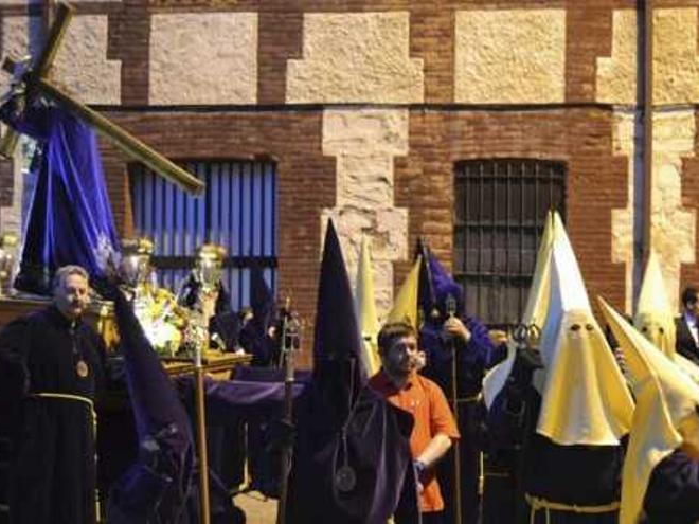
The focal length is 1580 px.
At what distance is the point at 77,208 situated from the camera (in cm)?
1026

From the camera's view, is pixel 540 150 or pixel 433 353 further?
pixel 540 150

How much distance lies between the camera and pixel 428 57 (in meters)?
15.5

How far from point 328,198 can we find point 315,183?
0.20 meters

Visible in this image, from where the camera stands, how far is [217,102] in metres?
15.8

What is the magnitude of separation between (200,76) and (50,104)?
5.42 metres

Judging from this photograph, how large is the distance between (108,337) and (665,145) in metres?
7.21

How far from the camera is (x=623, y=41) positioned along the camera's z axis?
600 inches

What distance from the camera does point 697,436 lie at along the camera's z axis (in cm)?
707

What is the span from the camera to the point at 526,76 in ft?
50.3

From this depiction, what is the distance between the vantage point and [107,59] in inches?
632

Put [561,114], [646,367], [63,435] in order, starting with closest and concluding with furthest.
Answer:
[646,367] → [63,435] → [561,114]

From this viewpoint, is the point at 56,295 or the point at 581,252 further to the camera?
the point at 581,252

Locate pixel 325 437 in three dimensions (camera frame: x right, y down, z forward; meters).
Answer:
(-0.12, 0.86, 7.74)

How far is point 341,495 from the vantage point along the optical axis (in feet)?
24.7

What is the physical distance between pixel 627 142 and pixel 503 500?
645 centimetres

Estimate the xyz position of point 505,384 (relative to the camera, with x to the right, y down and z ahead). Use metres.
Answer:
(0.80, 0.63, 8.08)

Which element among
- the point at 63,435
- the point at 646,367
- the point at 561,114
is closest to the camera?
the point at 646,367

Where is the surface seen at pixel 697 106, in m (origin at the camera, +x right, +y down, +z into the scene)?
(3.35, -1.50, 15.18)

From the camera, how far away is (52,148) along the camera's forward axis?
34.1 ft

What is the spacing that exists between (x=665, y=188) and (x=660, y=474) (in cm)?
853

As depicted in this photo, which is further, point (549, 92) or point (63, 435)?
point (549, 92)

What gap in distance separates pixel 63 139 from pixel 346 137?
5.53 metres
